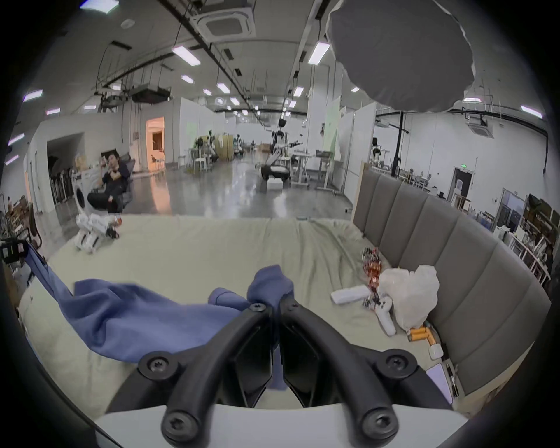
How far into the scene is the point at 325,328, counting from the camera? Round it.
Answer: 6 centimetres
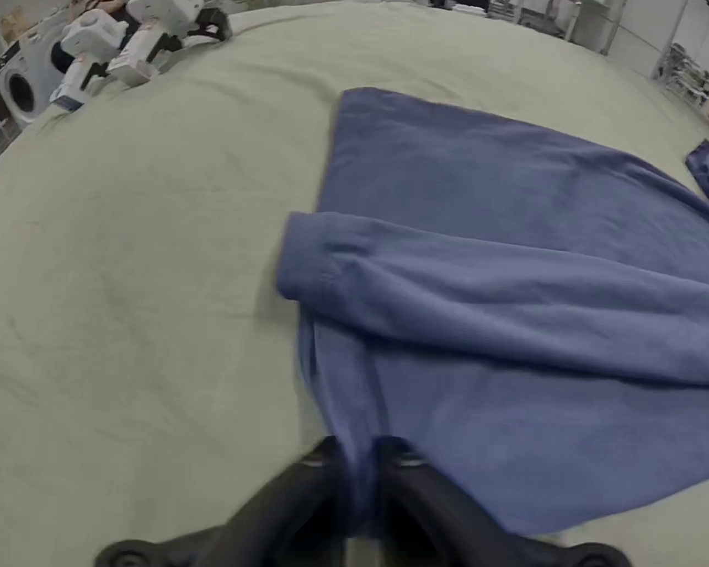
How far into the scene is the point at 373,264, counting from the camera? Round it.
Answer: 13 centimetres
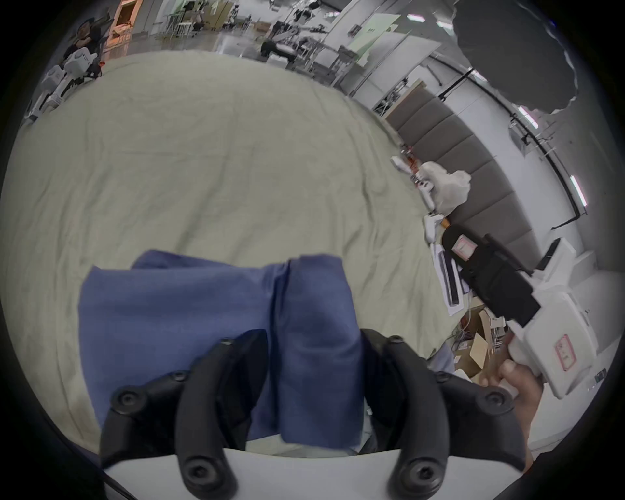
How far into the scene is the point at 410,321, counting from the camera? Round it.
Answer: 28 centimetres
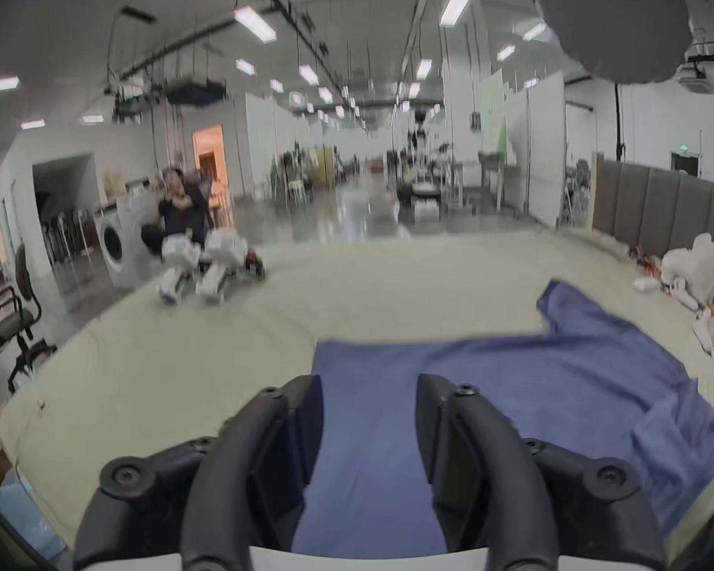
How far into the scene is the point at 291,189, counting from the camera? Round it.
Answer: 529 centimetres
